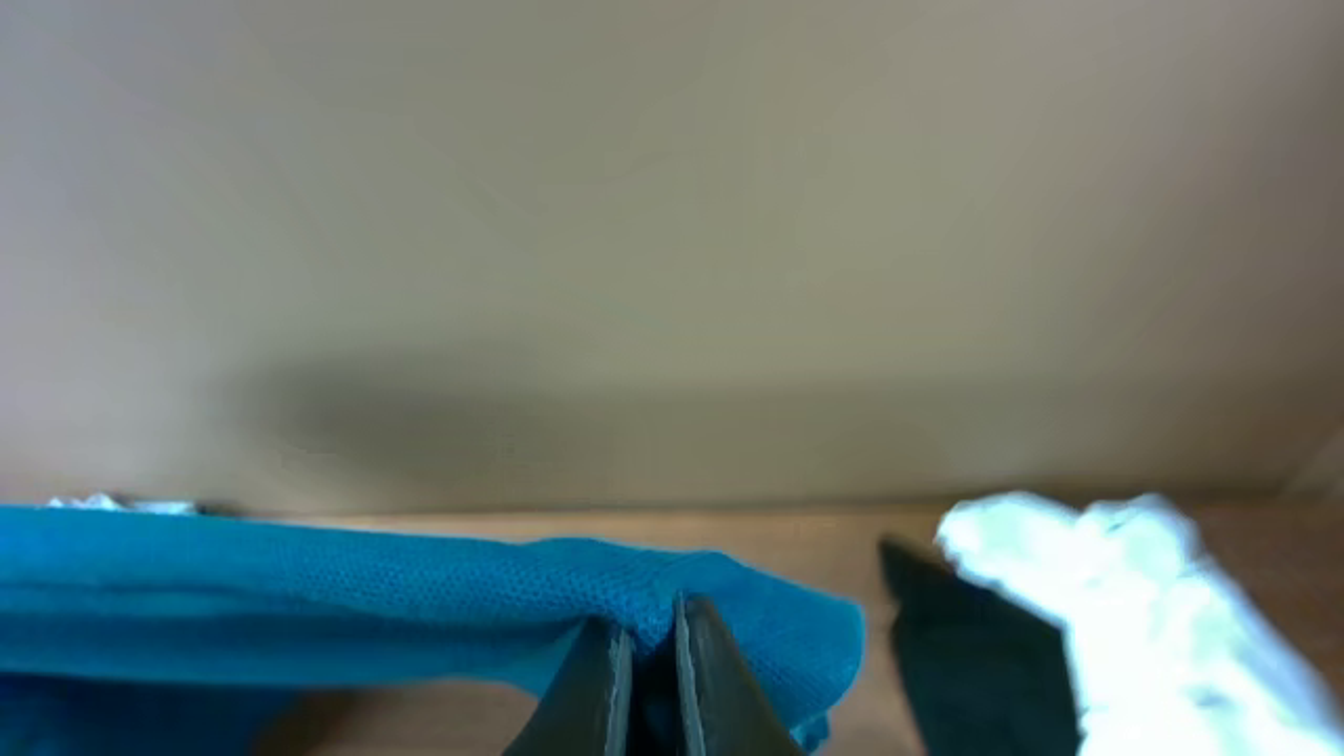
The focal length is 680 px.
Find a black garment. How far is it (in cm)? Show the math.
Pixel: (977, 649)
Endpoints: (896, 658), (1061, 637)
Apparent span = √((1061 − 896)² + (658 − 637)²) = 166 px
True span ≈ 12.3 cm
Distance from the camera = focal length × true span / apparent span = 680 × 12.3 / 166 = 50.4 cm
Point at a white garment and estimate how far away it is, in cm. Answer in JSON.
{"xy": [1198, 685], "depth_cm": 47.4}
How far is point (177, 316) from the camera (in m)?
0.520
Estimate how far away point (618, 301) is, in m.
0.475
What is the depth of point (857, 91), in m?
0.352
